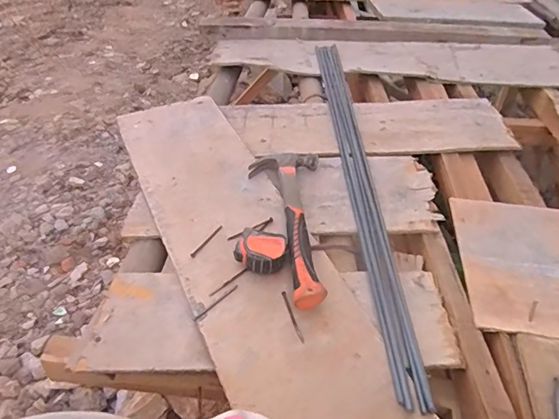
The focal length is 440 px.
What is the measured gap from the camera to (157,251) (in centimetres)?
68.5

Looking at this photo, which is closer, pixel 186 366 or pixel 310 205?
pixel 186 366

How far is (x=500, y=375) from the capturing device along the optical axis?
53.5cm

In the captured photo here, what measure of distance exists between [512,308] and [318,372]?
280 millimetres

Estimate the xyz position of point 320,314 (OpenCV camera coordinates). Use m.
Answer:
(0.052, 0.137, 0.577)

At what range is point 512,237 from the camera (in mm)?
693

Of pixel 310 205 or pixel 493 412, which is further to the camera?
pixel 310 205

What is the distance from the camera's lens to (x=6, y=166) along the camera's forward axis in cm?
230.0

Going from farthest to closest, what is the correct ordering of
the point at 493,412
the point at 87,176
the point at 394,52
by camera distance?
the point at 87,176 → the point at 394,52 → the point at 493,412

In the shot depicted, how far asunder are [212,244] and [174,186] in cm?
17.3

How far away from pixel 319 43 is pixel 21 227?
5.367 feet

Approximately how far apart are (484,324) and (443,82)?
724 millimetres

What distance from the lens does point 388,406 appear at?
1.623 ft

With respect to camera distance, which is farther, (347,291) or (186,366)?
(347,291)

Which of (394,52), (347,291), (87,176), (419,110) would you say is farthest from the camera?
(87,176)

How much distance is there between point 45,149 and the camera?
8.086ft

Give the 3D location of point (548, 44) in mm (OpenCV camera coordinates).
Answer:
(746, -458, 1255)

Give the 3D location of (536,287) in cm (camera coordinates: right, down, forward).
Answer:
(35.6, 10.9, 62.6)

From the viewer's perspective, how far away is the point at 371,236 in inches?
27.20

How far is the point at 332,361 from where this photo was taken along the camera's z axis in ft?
1.761

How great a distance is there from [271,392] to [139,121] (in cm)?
65.3

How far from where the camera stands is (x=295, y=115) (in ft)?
3.180

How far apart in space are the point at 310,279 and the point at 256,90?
2068 millimetres
